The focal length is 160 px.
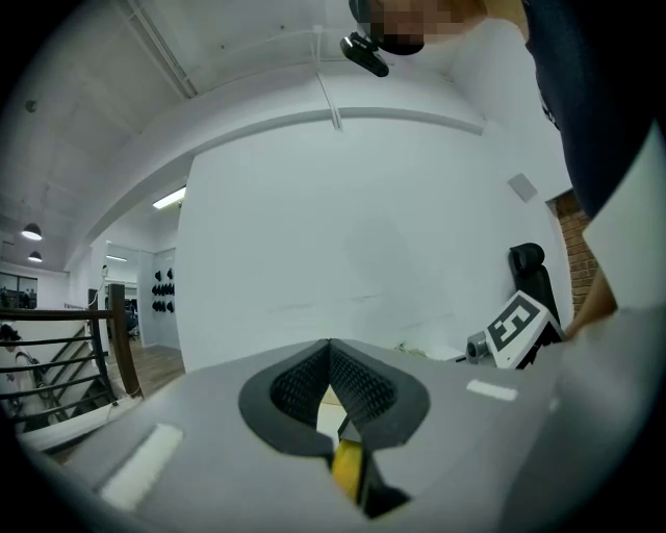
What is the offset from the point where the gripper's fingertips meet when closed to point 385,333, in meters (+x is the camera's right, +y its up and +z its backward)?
(0.219, -0.226, -0.478)

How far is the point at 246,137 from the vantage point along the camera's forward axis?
30.73 inches

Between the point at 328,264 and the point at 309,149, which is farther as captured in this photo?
the point at 309,149

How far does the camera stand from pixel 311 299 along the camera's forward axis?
62.5 centimetres

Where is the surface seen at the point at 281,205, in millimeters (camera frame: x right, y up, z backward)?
(-225, 277, -692)

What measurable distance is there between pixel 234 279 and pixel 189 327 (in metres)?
0.395

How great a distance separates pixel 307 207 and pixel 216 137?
877mm

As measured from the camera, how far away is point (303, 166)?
72.0cm

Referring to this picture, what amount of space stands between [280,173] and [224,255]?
49.7 centimetres

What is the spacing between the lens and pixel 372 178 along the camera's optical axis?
0.695 m

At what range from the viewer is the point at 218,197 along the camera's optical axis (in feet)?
2.364

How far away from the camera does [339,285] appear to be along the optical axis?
62.8 cm

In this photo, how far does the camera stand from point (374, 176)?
696 mm

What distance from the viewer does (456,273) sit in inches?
24.12

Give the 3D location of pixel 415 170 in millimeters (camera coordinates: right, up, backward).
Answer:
(455, 502, -697)

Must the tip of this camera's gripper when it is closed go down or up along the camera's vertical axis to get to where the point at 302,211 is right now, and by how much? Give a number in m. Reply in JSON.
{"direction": "up", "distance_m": 0.293}

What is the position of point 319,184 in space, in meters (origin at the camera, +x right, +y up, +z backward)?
(-0.046, 0.382, -0.699)

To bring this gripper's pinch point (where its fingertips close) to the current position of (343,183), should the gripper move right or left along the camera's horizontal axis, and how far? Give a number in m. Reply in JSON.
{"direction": "right", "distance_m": 0.060}

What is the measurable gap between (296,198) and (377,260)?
1.523ft

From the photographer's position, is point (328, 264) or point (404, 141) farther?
point (404, 141)

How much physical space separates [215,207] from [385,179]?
2.927 feet

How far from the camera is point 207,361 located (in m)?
0.599

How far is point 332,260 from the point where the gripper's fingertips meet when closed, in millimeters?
539

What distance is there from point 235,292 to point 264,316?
18.0 cm
